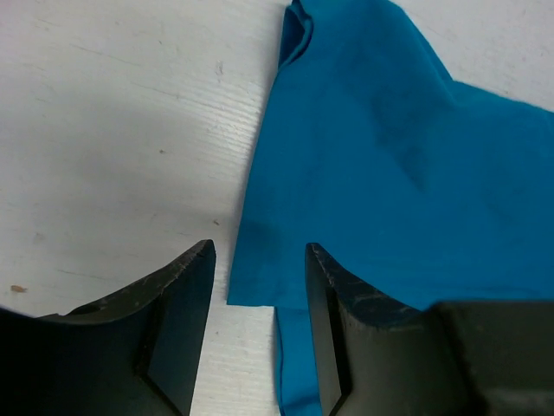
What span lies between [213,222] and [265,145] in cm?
5.1

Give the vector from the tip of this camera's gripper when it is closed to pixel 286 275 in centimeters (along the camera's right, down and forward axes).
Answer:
(1.5, 2.1, 5.3)

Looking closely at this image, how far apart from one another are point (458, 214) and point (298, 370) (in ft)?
0.475

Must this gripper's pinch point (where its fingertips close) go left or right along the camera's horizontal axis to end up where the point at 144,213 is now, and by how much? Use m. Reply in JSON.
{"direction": "left", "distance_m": 0.061}

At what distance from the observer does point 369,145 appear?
0.198 meters

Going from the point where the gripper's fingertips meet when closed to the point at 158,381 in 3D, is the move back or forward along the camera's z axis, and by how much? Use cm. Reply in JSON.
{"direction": "back", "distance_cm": 6.9}

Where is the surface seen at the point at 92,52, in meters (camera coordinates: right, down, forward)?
(-0.084, -0.075, 0.159)

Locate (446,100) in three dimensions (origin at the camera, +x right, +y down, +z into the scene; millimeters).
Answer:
(99, -62, 189)

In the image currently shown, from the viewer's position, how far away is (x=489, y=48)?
207 mm

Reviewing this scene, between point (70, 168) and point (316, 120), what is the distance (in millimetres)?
130

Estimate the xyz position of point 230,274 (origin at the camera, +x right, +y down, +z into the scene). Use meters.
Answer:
(-0.023, 0.036, 0.195)

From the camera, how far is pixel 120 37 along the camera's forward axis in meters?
0.160

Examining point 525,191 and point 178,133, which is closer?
point 178,133

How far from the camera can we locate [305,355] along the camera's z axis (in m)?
0.215

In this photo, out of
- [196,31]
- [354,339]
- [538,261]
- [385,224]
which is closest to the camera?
[354,339]

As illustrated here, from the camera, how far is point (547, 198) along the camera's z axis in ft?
0.761

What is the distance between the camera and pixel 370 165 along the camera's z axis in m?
0.201

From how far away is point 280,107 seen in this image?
7.21 inches

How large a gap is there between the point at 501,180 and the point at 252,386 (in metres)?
0.210

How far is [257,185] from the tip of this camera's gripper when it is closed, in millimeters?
50

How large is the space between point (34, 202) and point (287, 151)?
13.1 cm

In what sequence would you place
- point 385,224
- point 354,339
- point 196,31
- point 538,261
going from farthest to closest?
point 538,261 > point 385,224 > point 196,31 > point 354,339

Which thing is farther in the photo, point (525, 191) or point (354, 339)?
point (525, 191)

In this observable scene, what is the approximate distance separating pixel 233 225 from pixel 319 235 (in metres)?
0.052

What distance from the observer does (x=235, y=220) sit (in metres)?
0.191

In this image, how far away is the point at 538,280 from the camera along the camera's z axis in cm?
24.6

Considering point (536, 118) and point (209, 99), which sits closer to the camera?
point (209, 99)
